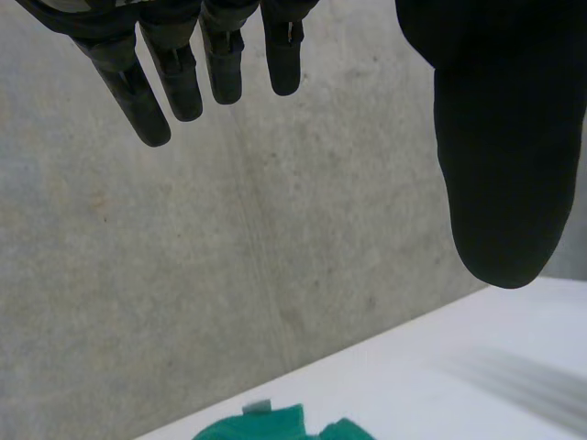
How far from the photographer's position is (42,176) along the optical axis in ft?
1.88

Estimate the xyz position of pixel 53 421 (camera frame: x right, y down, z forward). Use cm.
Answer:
(-38.6, 31.8, 57.3)

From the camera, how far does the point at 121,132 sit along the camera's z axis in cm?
61.7

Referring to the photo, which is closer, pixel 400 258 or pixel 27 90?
pixel 27 90

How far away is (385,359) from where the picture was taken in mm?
663

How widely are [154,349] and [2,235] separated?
300mm

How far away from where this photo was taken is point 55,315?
577 millimetres

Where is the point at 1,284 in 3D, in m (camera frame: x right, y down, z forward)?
(-0.453, 0.095, 0.552)

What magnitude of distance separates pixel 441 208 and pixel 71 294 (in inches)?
30.75

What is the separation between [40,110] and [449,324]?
846mm

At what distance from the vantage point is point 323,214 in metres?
0.75

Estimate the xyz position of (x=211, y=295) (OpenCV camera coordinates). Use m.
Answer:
(-0.153, 0.134, 0.664)

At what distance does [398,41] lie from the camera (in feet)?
2.71

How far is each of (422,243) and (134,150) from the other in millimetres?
636

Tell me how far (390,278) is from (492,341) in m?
0.23

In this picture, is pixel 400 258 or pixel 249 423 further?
pixel 400 258

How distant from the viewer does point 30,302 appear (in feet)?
1.85

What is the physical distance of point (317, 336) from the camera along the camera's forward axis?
736 mm

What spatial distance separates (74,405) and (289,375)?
0.37m

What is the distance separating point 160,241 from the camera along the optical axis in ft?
2.08
